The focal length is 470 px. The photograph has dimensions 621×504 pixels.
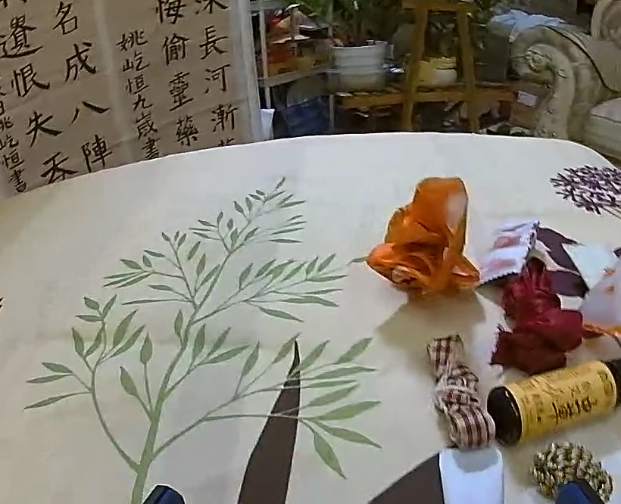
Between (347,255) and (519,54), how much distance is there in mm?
1597

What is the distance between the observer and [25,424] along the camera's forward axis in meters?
0.188

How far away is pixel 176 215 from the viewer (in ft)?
1.175

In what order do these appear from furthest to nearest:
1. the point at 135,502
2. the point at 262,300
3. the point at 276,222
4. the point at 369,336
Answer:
the point at 276,222 > the point at 262,300 > the point at 369,336 > the point at 135,502

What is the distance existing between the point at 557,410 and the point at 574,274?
0.129 metres

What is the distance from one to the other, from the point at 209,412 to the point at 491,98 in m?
1.346

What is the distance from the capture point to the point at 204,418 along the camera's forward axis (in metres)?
0.183

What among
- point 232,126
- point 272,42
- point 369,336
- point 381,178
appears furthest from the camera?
point 272,42

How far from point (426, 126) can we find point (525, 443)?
4.319ft

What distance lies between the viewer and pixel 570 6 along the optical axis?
11.049 ft

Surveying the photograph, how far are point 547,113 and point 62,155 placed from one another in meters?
1.515

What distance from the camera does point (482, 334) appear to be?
0.209 m

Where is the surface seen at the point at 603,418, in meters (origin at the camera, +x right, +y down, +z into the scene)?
(0.122, 0.065, 0.157)

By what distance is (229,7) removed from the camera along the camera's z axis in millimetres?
970

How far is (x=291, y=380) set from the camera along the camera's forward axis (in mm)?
196

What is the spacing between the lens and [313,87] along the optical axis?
1.470 m

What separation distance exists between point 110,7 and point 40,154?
1.047ft

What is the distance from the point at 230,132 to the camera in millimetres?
1103

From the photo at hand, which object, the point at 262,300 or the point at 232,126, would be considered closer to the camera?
the point at 262,300

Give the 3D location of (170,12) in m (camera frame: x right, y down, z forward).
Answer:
(-0.309, -0.531, 0.881)

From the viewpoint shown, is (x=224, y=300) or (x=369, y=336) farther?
(x=224, y=300)

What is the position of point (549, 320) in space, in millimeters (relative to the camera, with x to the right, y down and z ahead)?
(100, 25, 175)

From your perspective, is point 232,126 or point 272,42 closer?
point 232,126
